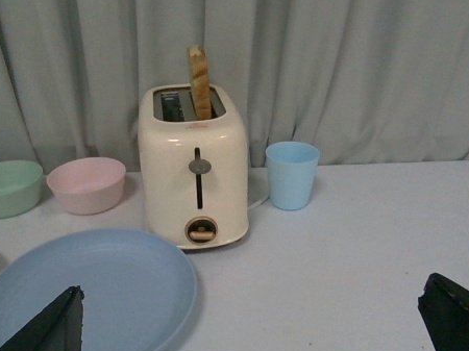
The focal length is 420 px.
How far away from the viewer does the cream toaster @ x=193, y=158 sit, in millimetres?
464 millimetres.
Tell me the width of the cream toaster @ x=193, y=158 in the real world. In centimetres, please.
12.6 centimetres.
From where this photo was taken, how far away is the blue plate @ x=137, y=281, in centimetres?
48.9 centimetres.
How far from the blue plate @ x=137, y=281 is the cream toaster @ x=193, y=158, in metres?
0.159 metres.
